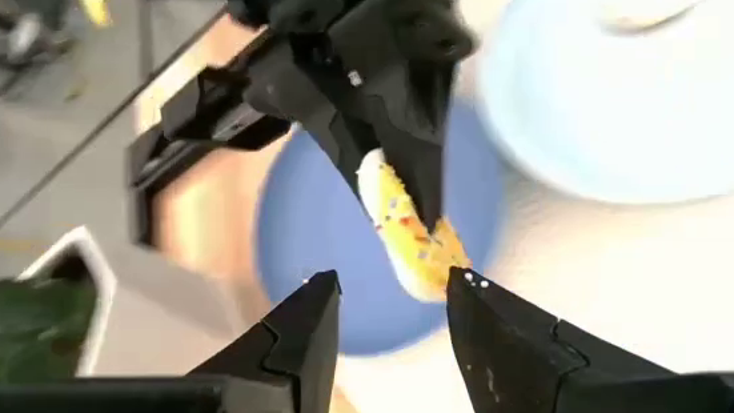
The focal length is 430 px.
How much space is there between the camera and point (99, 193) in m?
2.245

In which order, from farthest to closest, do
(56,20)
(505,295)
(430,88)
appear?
(56,20) > (430,88) > (505,295)

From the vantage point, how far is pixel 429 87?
5.83 inches

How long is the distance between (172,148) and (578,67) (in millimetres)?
392

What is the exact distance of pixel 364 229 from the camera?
0.312 m

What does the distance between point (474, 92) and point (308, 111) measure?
16.2 centimetres

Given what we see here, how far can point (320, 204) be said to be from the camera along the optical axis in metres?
0.333

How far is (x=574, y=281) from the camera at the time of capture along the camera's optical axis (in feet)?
0.793

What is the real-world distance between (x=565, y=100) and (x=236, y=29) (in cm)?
35.9

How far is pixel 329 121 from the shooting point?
16.3 centimetres

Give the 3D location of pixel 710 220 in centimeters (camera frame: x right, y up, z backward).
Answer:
(17.0, -0.7, -21.9)

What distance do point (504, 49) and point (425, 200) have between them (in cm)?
18.0

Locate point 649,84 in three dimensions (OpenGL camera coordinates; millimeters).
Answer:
(154, 67, -240)

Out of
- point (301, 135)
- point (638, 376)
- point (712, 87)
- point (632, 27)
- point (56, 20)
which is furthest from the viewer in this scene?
point (56, 20)

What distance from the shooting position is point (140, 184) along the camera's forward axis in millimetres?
478

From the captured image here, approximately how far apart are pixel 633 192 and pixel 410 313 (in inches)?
5.52

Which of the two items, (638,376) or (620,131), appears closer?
(638,376)

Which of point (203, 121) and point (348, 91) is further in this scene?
point (203, 121)

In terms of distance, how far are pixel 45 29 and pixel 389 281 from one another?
404.1 centimetres

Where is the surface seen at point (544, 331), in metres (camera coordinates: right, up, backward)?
(0.029, -0.020, -0.071)

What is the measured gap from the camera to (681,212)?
226 mm

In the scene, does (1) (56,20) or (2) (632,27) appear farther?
(1) (56,20)

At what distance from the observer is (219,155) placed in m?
0.444
